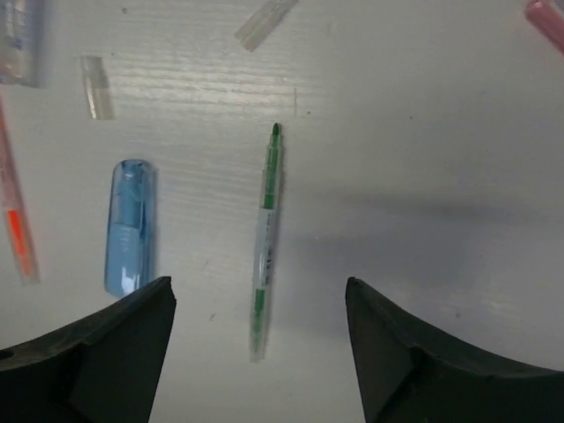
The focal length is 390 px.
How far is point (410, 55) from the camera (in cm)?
18.8
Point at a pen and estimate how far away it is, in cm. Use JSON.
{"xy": [266, 228], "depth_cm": 22.4}
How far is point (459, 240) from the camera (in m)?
0.21
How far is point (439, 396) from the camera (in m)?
0.07
